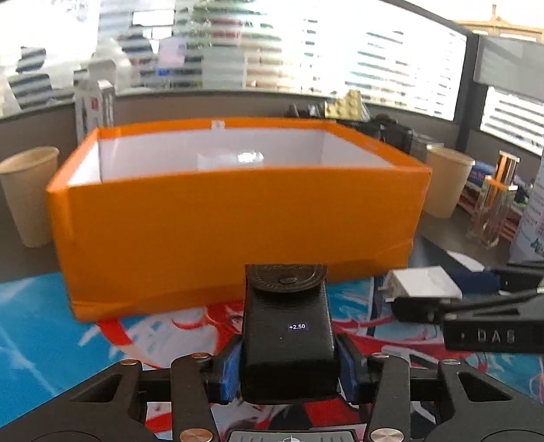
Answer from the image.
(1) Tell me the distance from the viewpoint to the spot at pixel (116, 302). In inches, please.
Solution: 7.8 in.
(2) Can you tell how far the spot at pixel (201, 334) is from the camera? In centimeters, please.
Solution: 20.4 cm.
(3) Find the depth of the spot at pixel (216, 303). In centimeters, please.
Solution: 22.7 cm.
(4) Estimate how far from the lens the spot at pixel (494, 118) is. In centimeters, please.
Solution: 52.9 cm.
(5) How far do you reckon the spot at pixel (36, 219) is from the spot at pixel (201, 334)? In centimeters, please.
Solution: 22.4 cm.
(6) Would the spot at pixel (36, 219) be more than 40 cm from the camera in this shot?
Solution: No.
